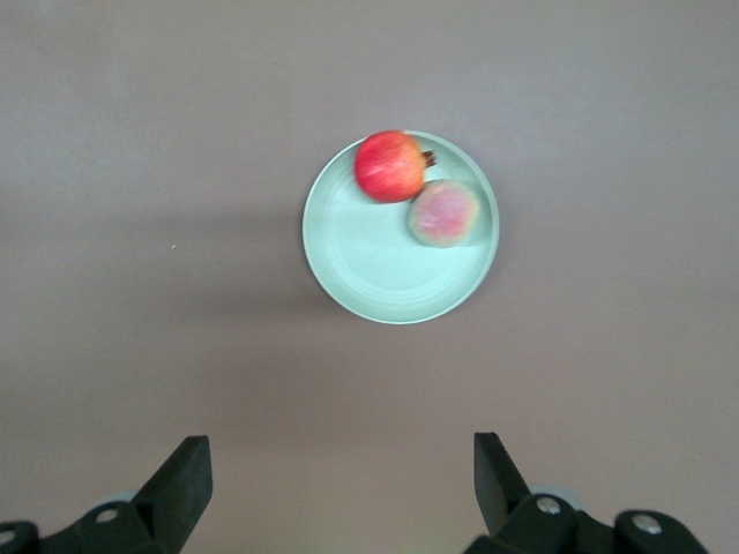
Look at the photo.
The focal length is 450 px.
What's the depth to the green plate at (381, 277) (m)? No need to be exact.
Roughly 0.55 meters.
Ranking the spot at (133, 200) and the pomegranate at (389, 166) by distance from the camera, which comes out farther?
The spot at (133, 200).
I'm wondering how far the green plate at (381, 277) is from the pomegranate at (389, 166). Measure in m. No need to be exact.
Roughly 0.15 meters.
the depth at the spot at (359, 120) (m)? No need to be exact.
Roughly 0.51 meters.
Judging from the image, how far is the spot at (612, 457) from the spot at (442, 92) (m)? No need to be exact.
Roughly 0.51 meters.
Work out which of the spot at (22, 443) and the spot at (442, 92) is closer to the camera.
The spot at (442, 92).
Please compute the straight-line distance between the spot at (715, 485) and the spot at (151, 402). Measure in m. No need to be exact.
Roughly 0.77 meters.
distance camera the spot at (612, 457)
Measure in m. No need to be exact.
Roughly 0.59 meters.
